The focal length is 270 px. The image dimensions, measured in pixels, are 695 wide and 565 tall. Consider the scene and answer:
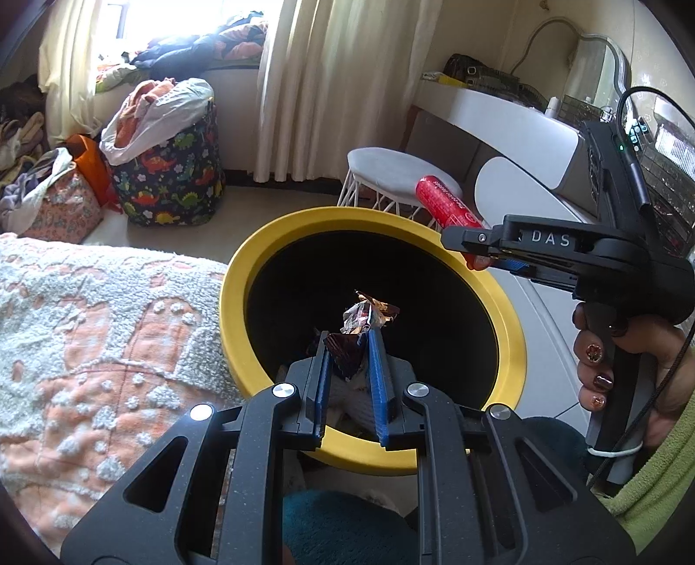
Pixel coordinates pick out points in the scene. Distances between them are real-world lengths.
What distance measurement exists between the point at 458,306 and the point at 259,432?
0.903ft

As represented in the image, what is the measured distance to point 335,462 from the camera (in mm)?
117

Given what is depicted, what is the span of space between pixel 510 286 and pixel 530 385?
220mm

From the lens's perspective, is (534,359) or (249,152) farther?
(249,152)

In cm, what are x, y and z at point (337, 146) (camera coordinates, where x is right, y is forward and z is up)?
(-4.4, 115.0, 60.8)

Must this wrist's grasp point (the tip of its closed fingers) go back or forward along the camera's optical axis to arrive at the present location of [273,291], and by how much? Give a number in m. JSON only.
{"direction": "forward", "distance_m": 0.111}

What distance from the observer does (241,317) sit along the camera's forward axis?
17.0cm

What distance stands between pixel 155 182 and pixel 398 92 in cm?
106.3

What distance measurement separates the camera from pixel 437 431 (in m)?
0.06

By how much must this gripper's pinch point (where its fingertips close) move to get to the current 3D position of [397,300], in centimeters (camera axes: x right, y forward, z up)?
(6.4, 20.5, 0.5)

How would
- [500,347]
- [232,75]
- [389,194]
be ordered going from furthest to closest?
1. [232,75]
2. [389,194]
3. [500,347]

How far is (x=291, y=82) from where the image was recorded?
85.1 cm

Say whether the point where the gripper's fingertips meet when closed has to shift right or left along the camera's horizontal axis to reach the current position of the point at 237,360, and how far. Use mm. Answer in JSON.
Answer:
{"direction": "left", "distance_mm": 63}

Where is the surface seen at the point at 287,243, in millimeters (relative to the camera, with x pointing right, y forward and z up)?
(-57, 254, 33)

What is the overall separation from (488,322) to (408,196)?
445 mm

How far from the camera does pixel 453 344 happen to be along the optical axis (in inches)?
11.28

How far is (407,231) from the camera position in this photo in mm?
306

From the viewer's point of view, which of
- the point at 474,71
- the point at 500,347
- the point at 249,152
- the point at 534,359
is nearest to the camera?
the point at 500,347

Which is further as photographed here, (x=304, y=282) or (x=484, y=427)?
(x=304, y=282)

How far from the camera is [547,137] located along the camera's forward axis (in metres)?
0.38

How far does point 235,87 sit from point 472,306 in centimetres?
127.7

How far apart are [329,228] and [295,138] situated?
0.97m

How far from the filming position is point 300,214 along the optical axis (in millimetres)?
271

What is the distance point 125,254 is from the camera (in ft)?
0.70

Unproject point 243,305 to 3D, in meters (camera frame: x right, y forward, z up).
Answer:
(-0.074, 0.182, -0.021)

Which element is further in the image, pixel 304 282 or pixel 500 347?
pixel 304 282

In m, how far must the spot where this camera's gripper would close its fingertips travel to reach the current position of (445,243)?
0.11
